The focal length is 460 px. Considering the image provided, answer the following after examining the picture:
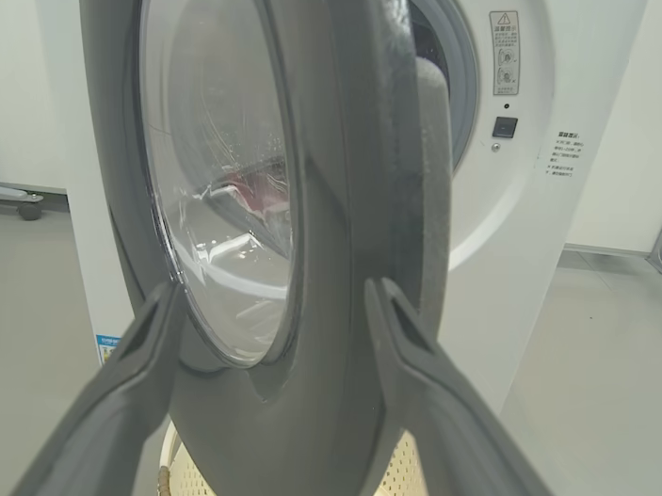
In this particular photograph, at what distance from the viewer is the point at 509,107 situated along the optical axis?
49.6cm

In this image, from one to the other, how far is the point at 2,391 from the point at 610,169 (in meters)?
1.35

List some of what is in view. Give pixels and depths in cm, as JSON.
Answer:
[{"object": "door", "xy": [342, 165], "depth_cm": 11.9}]

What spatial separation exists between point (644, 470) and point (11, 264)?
128.8 cm

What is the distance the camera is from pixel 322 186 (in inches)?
5.00

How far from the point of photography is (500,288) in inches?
22.59

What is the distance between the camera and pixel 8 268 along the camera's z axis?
3.237 ft

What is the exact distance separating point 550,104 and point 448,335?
29.0 centimetres

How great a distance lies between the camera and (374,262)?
0.408 ft

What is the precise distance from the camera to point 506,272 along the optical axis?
56.4cm

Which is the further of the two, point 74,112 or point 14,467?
point 14,467

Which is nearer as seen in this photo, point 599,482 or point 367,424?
point 367,424

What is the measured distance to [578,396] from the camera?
2.821 feet

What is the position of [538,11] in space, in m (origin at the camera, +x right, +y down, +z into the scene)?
(0.191, -0.219, 0.445)

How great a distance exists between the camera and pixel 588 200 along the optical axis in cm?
120.2

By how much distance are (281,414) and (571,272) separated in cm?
129.1

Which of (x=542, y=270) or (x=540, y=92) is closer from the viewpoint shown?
(x=540, y=92)

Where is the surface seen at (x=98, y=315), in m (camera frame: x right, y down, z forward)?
(-0.322, 0.096, 0.601)
